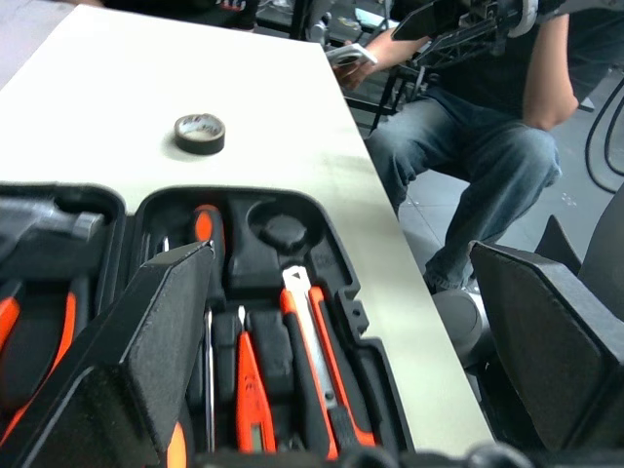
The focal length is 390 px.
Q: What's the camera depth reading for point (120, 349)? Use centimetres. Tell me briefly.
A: 5.8 centimeters or so.
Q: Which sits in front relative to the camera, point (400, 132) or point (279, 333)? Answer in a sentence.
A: It looks like point (279, 333) is nearer.
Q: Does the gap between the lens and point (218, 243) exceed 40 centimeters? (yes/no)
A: No
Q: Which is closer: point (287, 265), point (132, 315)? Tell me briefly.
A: Point (132, 315), by the look of it.
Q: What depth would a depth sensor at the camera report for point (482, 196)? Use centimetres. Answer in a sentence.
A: Point (482, 196) sits about 91.5 centimeters away.
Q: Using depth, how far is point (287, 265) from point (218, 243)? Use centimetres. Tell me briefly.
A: Somewhere around 5.1 centimeters.
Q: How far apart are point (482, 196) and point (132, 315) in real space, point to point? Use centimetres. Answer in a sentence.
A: The distance is about 96.2 centimeters.
